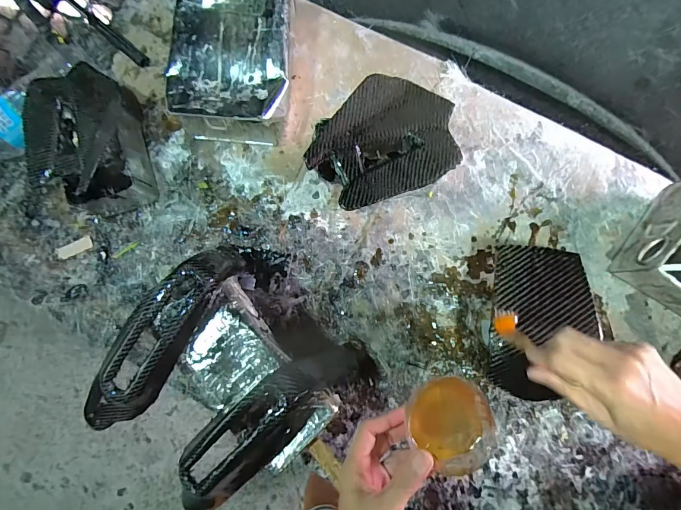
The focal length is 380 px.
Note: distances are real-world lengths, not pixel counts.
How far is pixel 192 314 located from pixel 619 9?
3.808 ft

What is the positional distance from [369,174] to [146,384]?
1.128 feet

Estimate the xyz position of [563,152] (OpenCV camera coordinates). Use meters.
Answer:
(0.354, -0.162, 0.599)

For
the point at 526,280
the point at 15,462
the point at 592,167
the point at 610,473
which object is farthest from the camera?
the point at 15,462

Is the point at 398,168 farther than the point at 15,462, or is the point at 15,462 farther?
the point at 15,462

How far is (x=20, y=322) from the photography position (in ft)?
4.259

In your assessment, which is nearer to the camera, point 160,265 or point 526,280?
point 526,280

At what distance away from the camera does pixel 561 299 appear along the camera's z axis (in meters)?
0.442

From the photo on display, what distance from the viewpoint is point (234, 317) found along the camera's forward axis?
0.430 metres

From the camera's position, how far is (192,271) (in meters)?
0.401

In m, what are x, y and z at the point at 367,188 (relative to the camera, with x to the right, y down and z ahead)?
(0.032, -0.080, 0.459)

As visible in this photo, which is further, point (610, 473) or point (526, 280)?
point (610, 473)

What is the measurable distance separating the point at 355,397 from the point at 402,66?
0.542 m

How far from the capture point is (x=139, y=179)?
57.8 cm

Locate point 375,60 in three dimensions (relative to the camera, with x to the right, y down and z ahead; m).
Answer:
(0.059, -0.327, 0.635)

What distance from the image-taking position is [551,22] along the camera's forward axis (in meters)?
0.977

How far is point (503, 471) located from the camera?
21.25 inches

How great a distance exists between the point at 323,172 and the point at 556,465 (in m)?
0.525

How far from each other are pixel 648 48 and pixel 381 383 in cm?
104.8

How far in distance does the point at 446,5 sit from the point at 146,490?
173.3cm

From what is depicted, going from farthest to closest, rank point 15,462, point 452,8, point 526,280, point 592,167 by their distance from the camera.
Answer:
point 15,462 → point 452,8 → point 592,167 → point 526,280

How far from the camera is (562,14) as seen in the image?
95.5 cm

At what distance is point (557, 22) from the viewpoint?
0.971m
